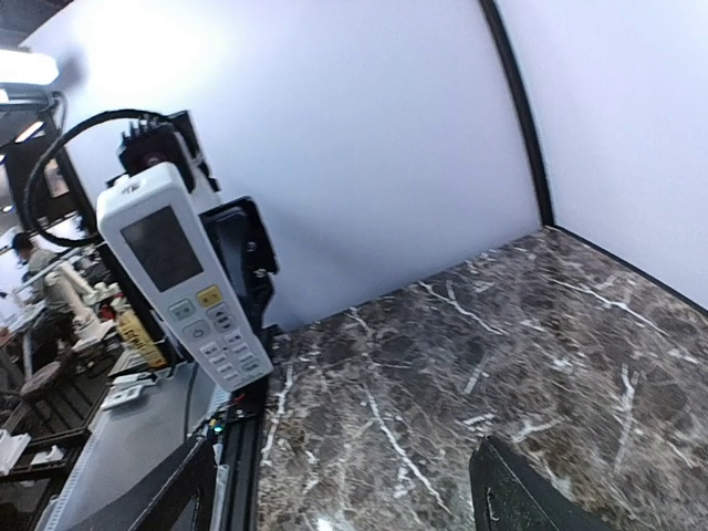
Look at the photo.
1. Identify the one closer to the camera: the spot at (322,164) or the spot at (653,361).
The spot at (653,361)
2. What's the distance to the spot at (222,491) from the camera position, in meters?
0.473m
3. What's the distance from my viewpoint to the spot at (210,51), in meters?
0.659m
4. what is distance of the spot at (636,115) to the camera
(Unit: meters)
0.439m
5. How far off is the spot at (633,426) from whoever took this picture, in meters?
0.322m
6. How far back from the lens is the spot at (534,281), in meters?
0.655m
